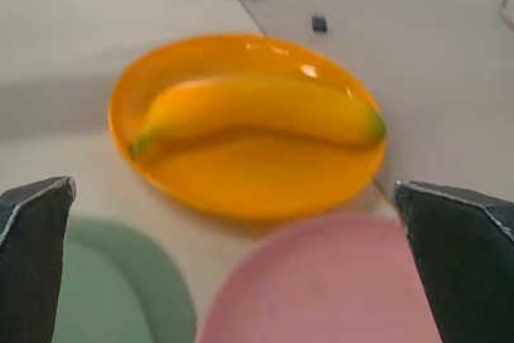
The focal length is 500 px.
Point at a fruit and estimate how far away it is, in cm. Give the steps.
Location: (285, 105)
Opposite edges: (146, 118), (374, 107)
Apparent size = √((374 − 146)² + (118 − 107)²) = 228 px
Actual size ≈ 16.3 cm
Depth = focal length × actual size / apparent size = 500 × 16.3 / 228 = 35.7 cm
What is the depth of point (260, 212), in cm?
30.1
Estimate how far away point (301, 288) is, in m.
0.27
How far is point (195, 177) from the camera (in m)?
0.33
